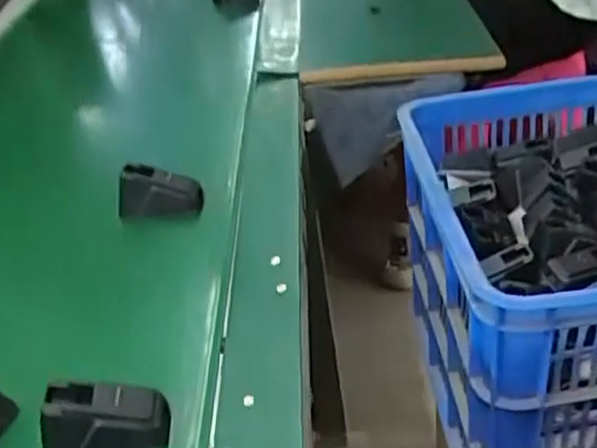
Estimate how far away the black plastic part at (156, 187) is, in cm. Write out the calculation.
Endpoints: (118, 190), (203, 190)
True size ~ 7.3 cm
Apparent size = 203 - 118 = 85 px
Focal length ~ 710 px
Distance = focal length * true size / apparent size = 710 * 7.3 / 85 = 61.0 cm
